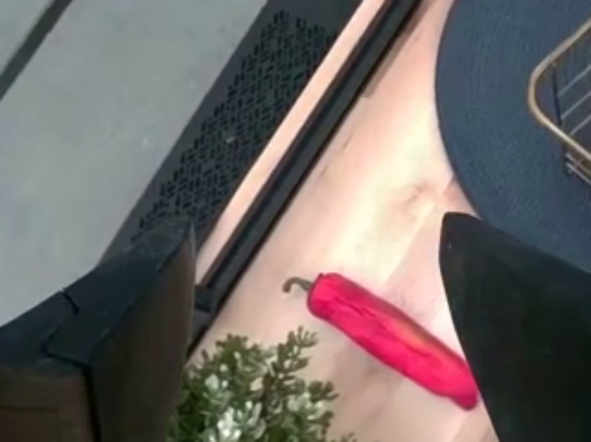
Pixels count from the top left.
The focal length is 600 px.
> Cutting the photo along a vertical line between the leafy plant at pixel (253, 417) and the red pepper at pixel (372, 323), which half, right or left, would the red pepper at pixel (372, 323) end up in?
right
> To nest the leafy plant at pixel (253, 417) onto the red pepper at pixel (372, 323), which horizontal direction must the leafy plant at pixel (253, 417) move as the camera sees it: left or right?
right
